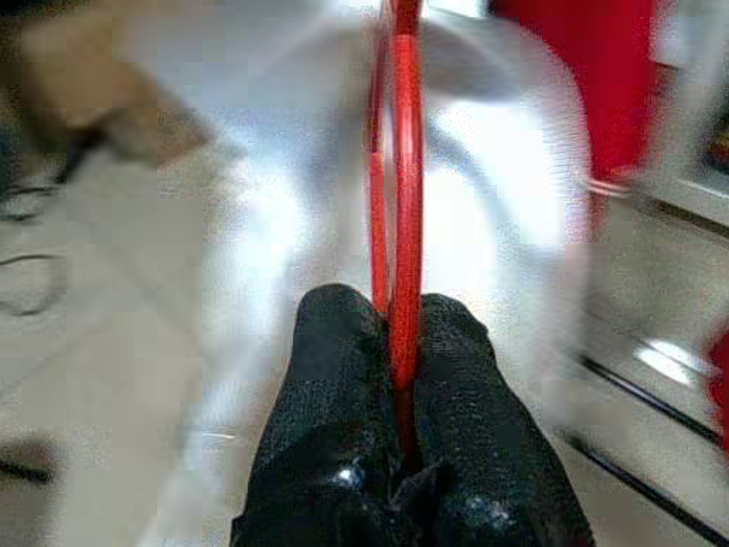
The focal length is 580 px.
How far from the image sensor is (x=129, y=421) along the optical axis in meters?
0.94

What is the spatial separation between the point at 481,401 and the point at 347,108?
9.4cm

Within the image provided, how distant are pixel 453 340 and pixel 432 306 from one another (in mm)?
10

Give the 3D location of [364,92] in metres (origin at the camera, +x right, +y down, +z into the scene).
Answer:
(0.000, -0.044, 0.138)

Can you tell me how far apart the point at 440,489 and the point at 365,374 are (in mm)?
15

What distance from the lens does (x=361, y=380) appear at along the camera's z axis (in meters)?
0.07

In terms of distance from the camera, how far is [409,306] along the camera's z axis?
0.07 m

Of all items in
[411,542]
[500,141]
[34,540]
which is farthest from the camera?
[34,540]

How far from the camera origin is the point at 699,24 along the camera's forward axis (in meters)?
0.95

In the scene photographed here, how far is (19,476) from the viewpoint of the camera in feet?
2.97

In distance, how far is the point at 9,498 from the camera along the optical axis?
2.911ft

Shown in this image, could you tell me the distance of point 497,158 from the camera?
13.8cm

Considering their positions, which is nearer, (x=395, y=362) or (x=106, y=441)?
(x=395, y=362)

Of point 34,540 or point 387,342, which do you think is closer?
point 387,342

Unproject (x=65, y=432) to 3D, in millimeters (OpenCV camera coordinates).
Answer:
(-506, 269, 947)

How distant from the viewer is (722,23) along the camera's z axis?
0.92m
